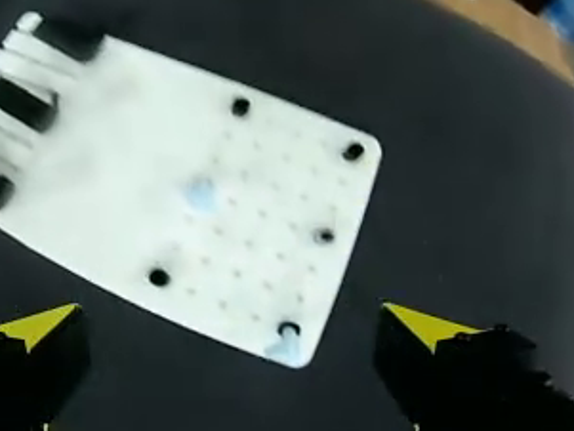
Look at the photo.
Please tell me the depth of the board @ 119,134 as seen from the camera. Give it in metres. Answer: Approximately 0.239 metres.
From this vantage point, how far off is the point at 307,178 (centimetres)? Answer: Estimated at 25.6 centimetres.
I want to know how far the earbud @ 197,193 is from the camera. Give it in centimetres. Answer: The camera is 23.3 centimetres from the earbud @ 197,193.
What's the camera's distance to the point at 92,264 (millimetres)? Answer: It's roughly 218 millimetres from the lens.
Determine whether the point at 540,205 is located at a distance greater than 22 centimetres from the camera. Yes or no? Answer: yes
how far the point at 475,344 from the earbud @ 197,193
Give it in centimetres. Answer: Around 18.6 centimetres.
